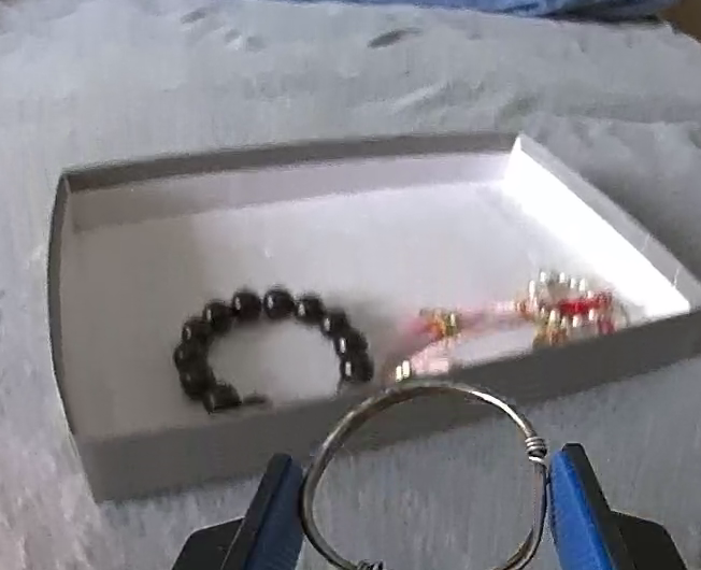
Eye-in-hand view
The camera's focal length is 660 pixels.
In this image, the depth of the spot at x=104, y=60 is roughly 57.2 cm.
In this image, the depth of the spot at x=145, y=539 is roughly 20.3 cm.
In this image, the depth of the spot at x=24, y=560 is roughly 18.9 cm.
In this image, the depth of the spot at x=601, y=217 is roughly 36.3 cm.
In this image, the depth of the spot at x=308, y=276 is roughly 32.8 cm.
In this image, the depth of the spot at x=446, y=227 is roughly 37.9 cm.
